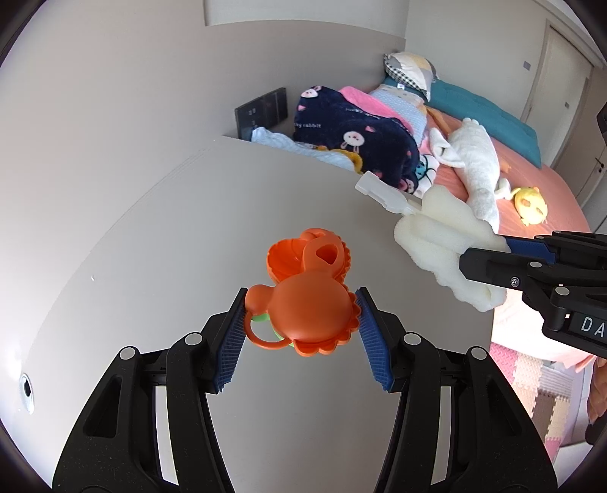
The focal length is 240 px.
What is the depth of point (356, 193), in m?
0.29
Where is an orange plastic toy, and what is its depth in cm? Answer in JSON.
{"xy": [310, 307], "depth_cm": 9.3}
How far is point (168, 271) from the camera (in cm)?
21.9
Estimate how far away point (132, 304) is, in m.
0.19
